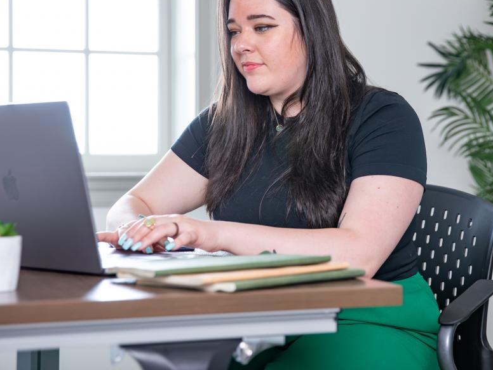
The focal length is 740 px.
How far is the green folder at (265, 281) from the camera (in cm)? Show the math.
Edge pixels: (186, 288), (363, 271)
Actual size ≈ 22.2 cm
Size in the image = √((363 - 186)² + (288 - 271)²) = 178 px
Depth = focal length × actual size / size in the image = 740 × 22.2 / 178 = 92.3 cm
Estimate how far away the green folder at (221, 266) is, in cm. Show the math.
Edge pixels: (115, 271), (327, 256)
Actual size ≈ 27.9 cm
Size in the image = √((327 - 115)² + (271 - 256)²) = 213 px
Depth = focal length × actual size / size in the image = 740 × 27.9 / 213 = 96.9 cm
